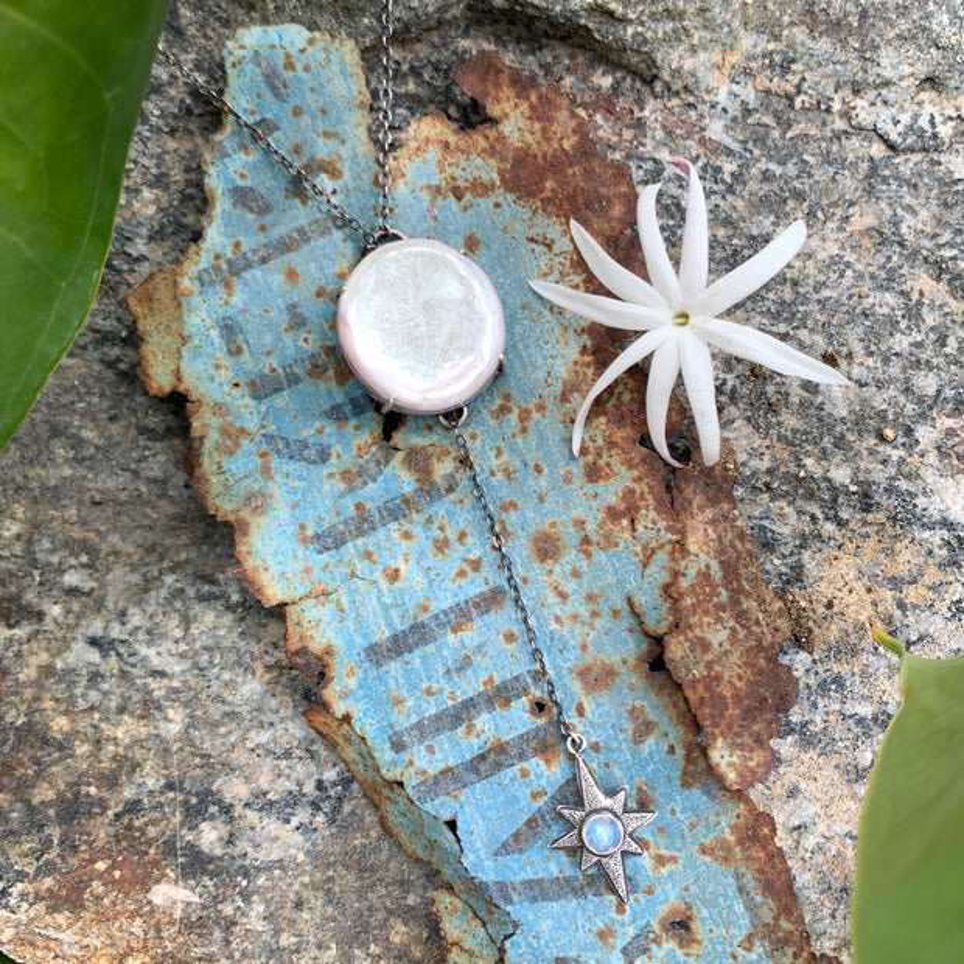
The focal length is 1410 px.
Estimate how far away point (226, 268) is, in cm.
17.6
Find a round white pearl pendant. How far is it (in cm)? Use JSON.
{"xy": [420, 327], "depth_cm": 17.4}
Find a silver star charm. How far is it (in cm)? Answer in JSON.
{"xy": [602, 829], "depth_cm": 17.0}
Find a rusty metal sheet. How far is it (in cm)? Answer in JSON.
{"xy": [429, 549], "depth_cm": 17.6}
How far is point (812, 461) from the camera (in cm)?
17.9
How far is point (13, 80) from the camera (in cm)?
13.1
